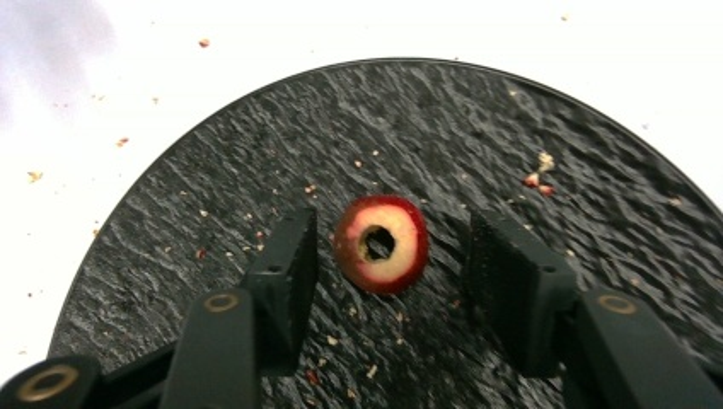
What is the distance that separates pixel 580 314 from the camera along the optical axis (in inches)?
2.48

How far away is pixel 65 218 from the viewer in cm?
15.0

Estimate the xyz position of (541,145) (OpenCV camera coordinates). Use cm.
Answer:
(5.4, -1.8, 11.1)

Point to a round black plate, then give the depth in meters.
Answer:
[514,128], 0.113 meters

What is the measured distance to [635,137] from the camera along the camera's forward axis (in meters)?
0.104

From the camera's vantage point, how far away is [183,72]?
0.156m

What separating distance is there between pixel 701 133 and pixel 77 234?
0.762 ft

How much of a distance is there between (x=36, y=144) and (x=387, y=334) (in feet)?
0.551

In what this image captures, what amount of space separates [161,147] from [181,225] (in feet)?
0.148

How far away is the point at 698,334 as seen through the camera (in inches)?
3.86

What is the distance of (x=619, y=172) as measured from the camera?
0.105 meters

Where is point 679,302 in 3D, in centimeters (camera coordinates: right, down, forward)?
(8.7, 2.7, 10.0)

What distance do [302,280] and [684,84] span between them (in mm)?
145

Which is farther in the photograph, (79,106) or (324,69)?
(79,106)

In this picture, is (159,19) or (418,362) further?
(159,19)

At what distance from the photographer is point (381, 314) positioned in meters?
0.118

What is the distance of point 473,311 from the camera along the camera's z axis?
0.373 ft

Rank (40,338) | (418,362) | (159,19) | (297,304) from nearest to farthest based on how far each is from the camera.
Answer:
(297,304) → (418,362) → (40,338) → (159,19)
